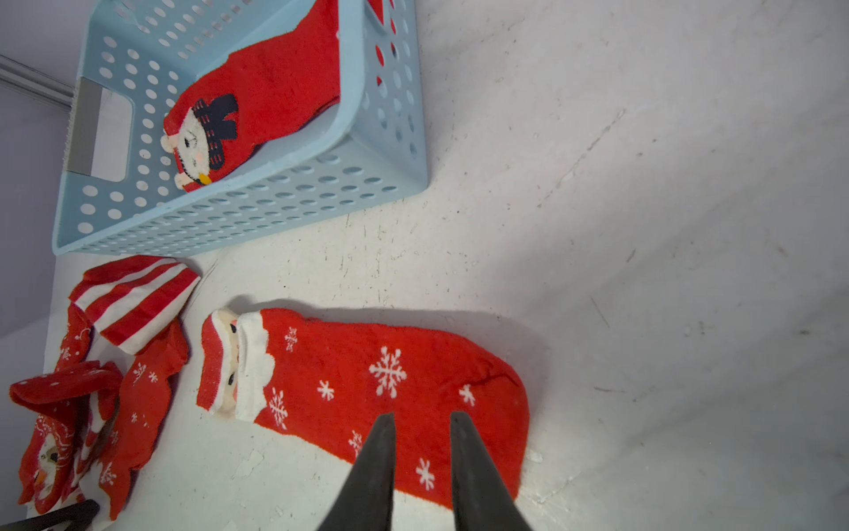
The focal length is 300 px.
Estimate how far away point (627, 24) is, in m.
0.142
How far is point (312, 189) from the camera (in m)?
0.153
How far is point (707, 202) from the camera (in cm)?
12.0
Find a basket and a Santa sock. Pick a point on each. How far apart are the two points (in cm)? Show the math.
Basket: at (352, 163), depth ≈ 12.9 cm
Santa sock: at (319, 377), depth ≈ 19.0 cm
Difference in the image plane ≈ 11.4 cm
Depth difference = 19.0 - 12.9 = 6.1 cm
Distance = √(difference in the image plane² + depth difference²) = √(11.4² + 6.1²) = 12.9 cm
